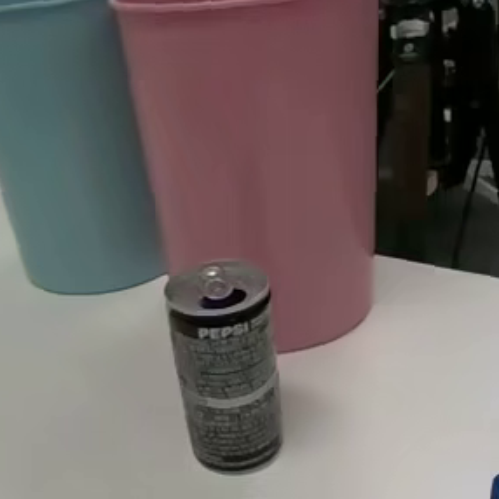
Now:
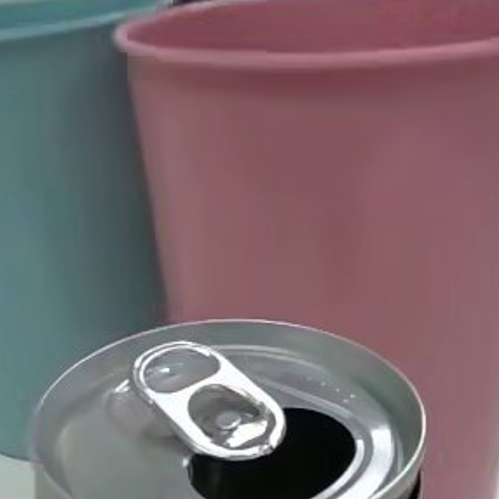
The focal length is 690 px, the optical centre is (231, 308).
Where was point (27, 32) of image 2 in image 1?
[64, 2]
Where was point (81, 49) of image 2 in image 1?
[97, 12]
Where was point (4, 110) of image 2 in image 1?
[51, 50]
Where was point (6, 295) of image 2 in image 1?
[52, 173]
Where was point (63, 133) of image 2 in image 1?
[87, 65]
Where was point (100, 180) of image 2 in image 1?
[111, 96]
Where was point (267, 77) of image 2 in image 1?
[180, 18]
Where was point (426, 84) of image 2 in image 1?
[259, 19]
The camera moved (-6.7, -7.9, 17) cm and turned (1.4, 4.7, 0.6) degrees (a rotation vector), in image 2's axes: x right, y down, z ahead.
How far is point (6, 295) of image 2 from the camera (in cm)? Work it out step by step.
In image 1: (52, 173)
Lens distortion: small
Corrected for the turn = (52, 173) rotated by (-1.4, -4.7, -0.6) degrees = (-10, 189)
Shift in y = 189 - 295 = -106 px
Pixels from centre = 189 - 308 = -119 px
Depth = (focal length × move down - pixels from centre × move ahead) / shift = (690 × (-7.9) - (-119) × 17) / (-106) = (-5451 - (-2023)) / (-106) = -3428 / (-106) = 32.3 cm
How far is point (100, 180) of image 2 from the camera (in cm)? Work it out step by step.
In image 1: (111, 96)
Lens distortion: small
Corrected for the turn = (111, 96) rotated by (-1.4, -4.7, -0.6) degrees = (51, 112)
Shift in y = 112 - 180 = -68 px
Pixels from centre = 112 - 308 = -196 px
Depth = (focal length × move down - pixels from centre × move ahead) / shift = (690 × (-7.9) - (-196) × 17) / (-68) = (-5451 - (-3332)) / (-68) = -2119 / (-68) = 31.2 cm
